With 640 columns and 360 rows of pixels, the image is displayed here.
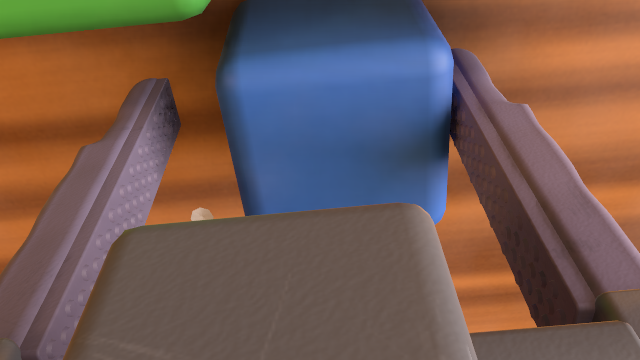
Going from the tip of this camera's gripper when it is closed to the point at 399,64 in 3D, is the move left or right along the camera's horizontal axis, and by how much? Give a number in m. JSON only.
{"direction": "right", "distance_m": 0.024}

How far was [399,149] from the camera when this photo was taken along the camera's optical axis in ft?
0.45

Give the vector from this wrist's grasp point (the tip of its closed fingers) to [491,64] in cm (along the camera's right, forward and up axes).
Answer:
(6.6, 2.3, 1.3)

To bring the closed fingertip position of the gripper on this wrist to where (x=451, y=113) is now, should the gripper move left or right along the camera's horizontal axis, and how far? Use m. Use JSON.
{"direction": "right", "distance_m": 0.041}

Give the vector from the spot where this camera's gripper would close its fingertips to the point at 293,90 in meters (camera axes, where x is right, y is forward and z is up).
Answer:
(-0.001, -0.039, -0.007)

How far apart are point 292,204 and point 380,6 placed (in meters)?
0.06

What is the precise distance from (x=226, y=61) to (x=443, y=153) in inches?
2.39

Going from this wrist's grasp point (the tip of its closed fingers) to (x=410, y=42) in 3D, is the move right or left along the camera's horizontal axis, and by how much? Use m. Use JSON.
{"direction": "right", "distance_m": 0.026}

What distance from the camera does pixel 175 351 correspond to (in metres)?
0.04

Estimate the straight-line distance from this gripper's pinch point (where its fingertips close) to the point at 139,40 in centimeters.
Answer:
6.1

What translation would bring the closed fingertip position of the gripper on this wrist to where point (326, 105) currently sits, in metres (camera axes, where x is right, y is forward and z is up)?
(0.006, -0.037, -0.010)

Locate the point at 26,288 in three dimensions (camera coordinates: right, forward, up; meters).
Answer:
(-0.050, 0.091, -0.019)

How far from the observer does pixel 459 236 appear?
9.33 inches

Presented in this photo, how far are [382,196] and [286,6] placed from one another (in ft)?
0.20

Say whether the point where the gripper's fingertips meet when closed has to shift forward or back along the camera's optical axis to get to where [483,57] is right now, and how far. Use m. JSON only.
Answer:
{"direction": "forward", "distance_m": 0.022}

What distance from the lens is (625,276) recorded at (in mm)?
82

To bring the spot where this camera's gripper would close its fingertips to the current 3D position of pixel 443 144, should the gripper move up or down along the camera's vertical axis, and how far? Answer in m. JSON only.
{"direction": "down", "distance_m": 0.019}

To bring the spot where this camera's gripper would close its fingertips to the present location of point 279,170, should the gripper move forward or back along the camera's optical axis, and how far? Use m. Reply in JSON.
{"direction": "back", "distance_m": 0.026}

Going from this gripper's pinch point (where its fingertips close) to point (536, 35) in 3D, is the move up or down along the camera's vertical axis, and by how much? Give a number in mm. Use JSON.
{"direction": "up", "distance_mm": 21}

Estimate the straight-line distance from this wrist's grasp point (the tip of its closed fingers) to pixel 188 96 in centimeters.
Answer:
5.0
